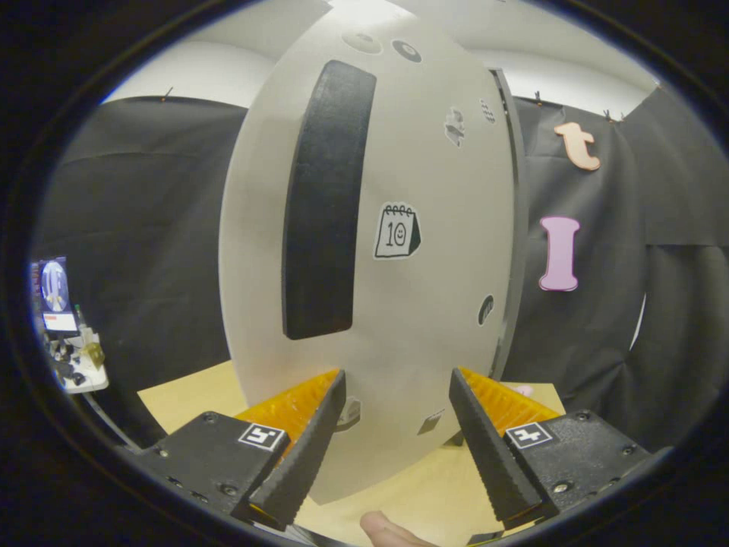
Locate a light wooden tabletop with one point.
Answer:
(422, 494)

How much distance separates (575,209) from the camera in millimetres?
658

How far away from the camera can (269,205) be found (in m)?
0.12

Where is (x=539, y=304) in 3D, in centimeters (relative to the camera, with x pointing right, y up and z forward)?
(64.9, -12.7, 75.7)

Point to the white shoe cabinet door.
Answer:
(422, 304)

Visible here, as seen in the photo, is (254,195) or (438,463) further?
(438,463)

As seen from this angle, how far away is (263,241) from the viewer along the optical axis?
0.12 metres

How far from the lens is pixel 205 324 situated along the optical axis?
87.4cm

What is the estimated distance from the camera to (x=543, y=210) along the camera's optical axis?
2.360ft

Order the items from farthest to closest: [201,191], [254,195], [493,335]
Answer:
[201,191]
[493,335]
[254,195]

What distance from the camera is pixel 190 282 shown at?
83.6 cm

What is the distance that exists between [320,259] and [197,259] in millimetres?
982

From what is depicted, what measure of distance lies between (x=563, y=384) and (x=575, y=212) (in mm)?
835

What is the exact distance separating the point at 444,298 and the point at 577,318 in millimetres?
895

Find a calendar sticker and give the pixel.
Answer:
(396, 232)

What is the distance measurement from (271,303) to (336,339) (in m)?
0.05

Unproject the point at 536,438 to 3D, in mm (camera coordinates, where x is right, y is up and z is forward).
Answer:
(60, -68, 53)

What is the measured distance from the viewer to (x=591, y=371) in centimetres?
64.6

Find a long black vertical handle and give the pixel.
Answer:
(323, 205)

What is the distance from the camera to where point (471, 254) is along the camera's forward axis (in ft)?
0.81

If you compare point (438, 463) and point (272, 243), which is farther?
point (438, 463)
